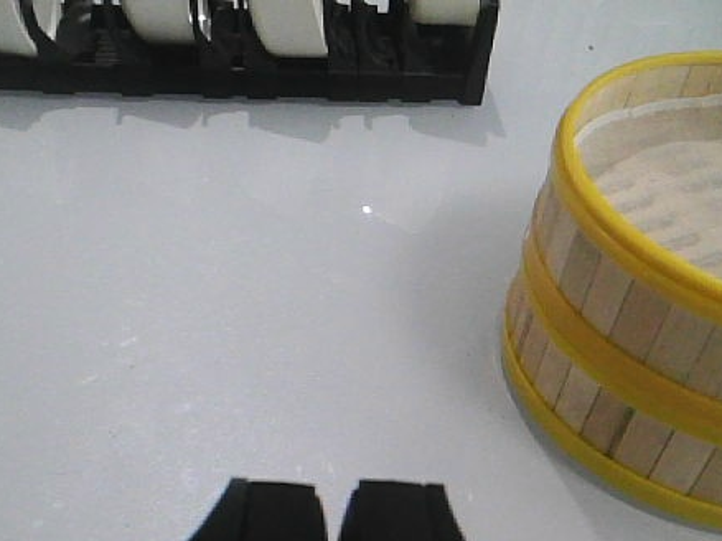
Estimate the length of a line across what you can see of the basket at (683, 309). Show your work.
Actual size ≈ 24.1 cm
Opposite edges: (682, 55), (682, 517)
Size in pixels = 517 - 55 = 462 px
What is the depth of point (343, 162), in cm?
57.1
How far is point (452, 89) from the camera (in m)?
0.625
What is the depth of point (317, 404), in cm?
41.6
